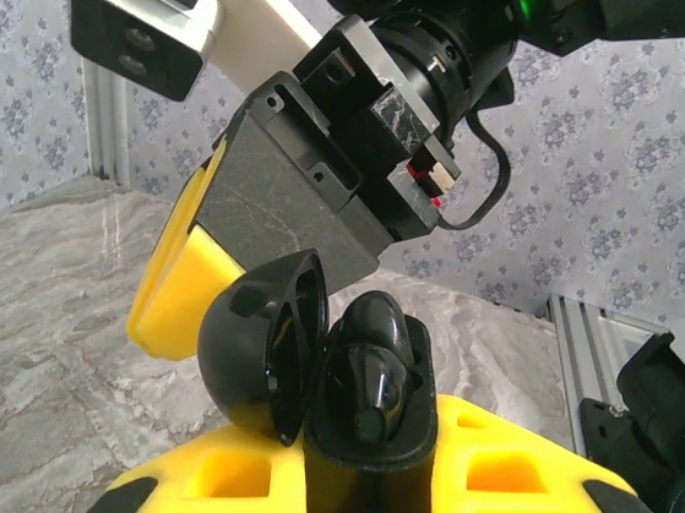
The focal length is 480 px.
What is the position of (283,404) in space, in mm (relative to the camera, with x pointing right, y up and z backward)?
(-8, -21, -70)

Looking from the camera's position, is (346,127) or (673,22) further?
(673,22)

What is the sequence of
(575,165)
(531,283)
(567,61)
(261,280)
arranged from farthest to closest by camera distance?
(531,283)
(575,165)
(567,61)
(261,280)

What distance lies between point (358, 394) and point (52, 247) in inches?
24.06

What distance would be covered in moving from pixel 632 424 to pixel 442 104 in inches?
14.32

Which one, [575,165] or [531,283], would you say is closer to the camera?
[575,165]

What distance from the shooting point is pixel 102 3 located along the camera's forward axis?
14.1 centimetres

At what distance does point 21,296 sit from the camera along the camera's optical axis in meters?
0.495

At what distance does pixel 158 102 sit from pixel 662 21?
0.708 m

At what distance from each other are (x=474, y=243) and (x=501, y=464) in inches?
25.68

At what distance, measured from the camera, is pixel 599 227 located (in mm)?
633

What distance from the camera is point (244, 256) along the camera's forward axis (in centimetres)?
13.0

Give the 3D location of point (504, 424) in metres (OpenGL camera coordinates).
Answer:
(0.026, -0.027, -0.076)

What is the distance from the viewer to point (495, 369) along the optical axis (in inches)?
20.86

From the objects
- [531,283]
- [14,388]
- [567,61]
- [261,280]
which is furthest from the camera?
[531,283]

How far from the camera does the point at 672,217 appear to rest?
23.63 inches

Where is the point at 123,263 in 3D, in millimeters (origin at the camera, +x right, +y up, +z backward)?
(-257, -8, -572)

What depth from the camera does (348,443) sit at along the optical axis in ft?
0.218

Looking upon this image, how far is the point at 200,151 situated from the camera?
29.99 inches

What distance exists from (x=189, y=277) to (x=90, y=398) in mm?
347

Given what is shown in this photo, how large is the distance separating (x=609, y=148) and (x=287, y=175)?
58.1cm

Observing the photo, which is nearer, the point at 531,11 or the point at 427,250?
the point at 531,11

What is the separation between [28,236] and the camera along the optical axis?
1.916ft
